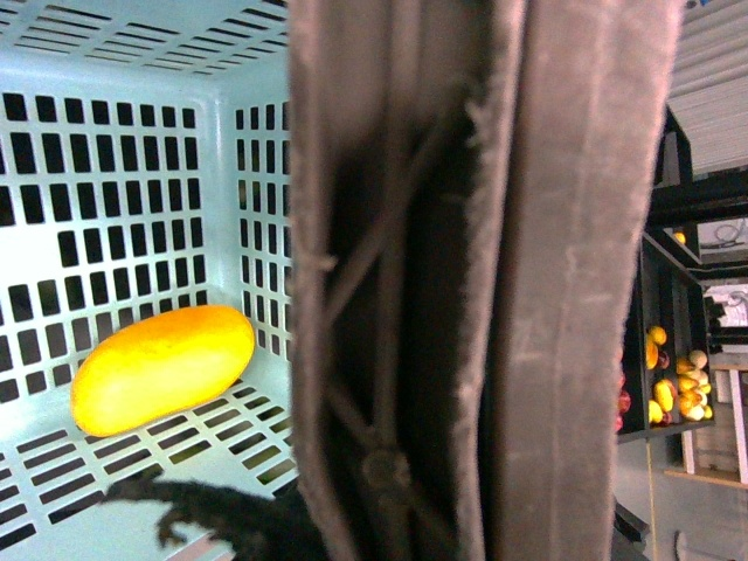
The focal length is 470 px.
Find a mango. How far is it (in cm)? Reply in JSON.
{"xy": [165, 368], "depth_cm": 28.5}
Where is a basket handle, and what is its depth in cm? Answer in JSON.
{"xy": [264, 138], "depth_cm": 29.2}
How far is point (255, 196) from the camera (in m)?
0.314
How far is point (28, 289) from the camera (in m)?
0.266
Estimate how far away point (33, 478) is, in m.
0.253
